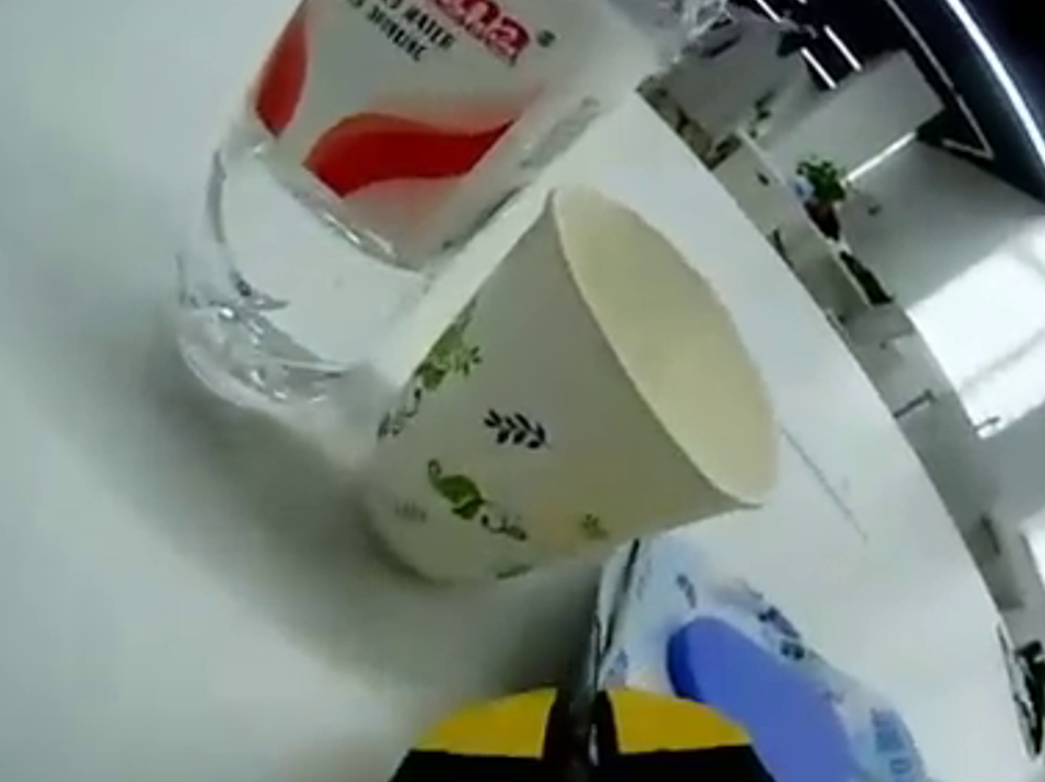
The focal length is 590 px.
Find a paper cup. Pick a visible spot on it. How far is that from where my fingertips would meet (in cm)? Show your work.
Where the fingertips would meet: pixel (570, 658), depth: about 12.4 cm
Paper cup: pixel (581, 415), depth: about 9.0 cm
Forward = object depth - fingertip depth = 9.0 - 12.4 = -3.4 cm
Right of the fingertips: about 0.3 cm
Down from the fingertips: about -5.3 cm
Total distance = sqrt(forward^2 + right^2 + down^2) = sqrt((-3.4)^2 + 0.3^2 + (-5.3)^2) = 6.3 cm
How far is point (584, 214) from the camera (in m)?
0.109
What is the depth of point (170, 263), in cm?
12.1
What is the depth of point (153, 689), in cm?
7.8
